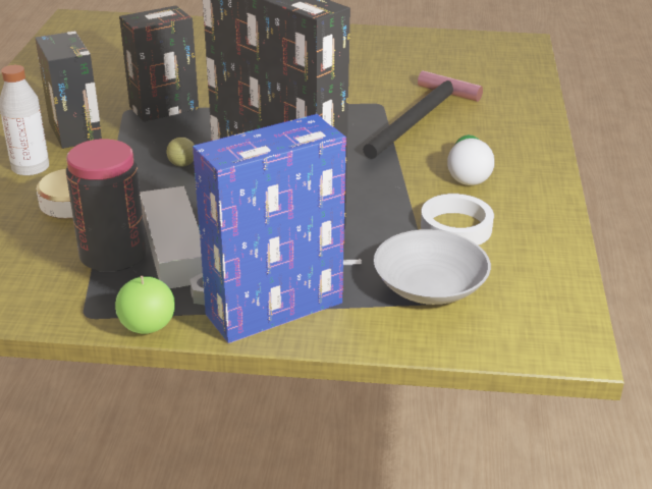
Operator: Distance of the box at pixel <271, 224> from the lens?
Robot: 3.6 ft
Operator: Say whether the point at <271, 170> sits closer to the lens than the ball at pixel <180, 152> does. Yes or no?
Robot: yes
Operator: Give me the range from the camera to the bottle at pixel <22, 123>.
Robot: 4.6 ft
Operator: Say how much deeper the point at <24, 100> sits than the point at <285, 75>.
Robot: 0.6 ft
Operator: How far would I have to move to get from the bottle at pixel <22, 123> to the ball at pixel <180, 152> in a straight line?
Robot: 0.7 ft
Operator: checking depth order, the point at <99, 147> or the point at <263, 186> nearer the camera?
Robot: the point at <263, 186>
Operator: What's the depth of the point at <109, 264> in this frame?
Robot: 4.1 ft
Operator: Camera-to-point at <365, 297> range?
Robot: 4.0 ft
